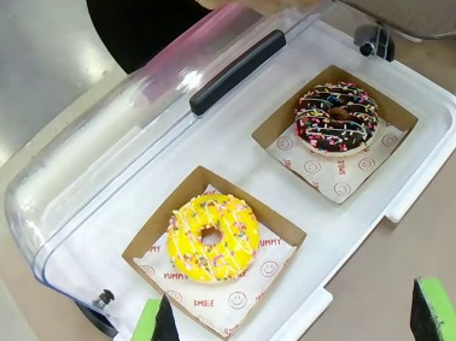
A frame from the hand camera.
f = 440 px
The yellow donut seen at (206, 263) stays put; if you carried the sprinkled donut seen at (335, 118) there, would you move it right or left across the image?
A. right B. left
Answer: B. left
When the sprinkled donut seen at (335, 118) is moved to the yellow donut seen at (206, 263), is the motion up or down in the image?
A. up B. down
Answer: B. down
In the picture, would the sprinkled donut seen at (335, 118) be moved right or left to get to the cardboard box seen at (258, 278)?
A. left B. right
Answer: A. left
Based on the image, is the sprinkled donut seen at (335, 118) more than 17 centimeters across?
A. No B. Yes
Answer: A. No
